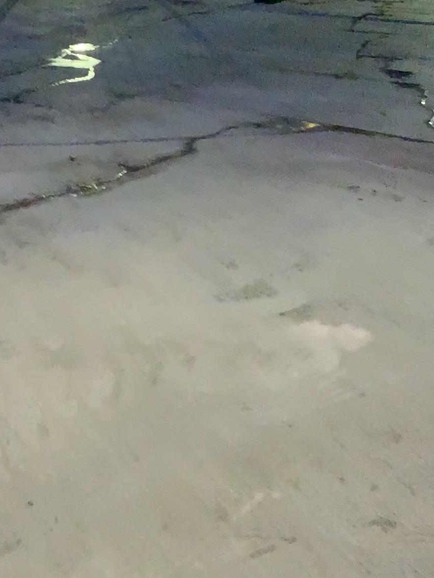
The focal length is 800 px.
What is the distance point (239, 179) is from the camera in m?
3.99

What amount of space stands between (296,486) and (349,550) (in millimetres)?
230

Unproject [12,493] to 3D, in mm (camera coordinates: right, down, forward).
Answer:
(-510, 511, 2002)

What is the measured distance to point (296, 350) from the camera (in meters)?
2.64

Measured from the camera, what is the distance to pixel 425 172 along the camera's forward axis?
13.6ft

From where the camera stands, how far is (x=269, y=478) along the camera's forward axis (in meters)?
2.10

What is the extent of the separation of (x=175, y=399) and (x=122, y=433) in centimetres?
22

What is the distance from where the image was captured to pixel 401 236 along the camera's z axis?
3423mm

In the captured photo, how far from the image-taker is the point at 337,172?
410 cm

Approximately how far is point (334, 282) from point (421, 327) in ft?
1.32

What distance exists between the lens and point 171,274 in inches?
121

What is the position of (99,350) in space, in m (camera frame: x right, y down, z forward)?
(-0.38, 0.20, 2.61)

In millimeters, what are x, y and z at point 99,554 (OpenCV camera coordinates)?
(-268, 604, 1849)

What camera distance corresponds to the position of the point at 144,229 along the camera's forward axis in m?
3.44

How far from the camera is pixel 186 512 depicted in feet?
6.48
